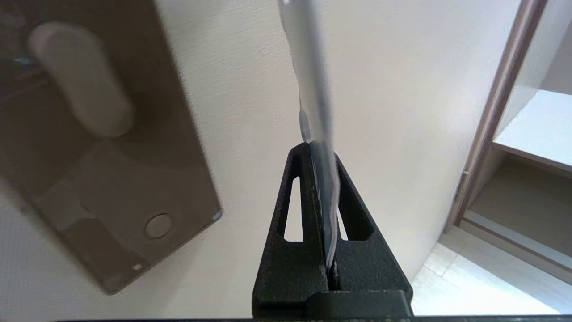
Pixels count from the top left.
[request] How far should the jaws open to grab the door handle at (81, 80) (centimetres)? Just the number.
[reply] 2.4
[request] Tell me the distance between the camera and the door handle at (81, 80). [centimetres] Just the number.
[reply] 12.8
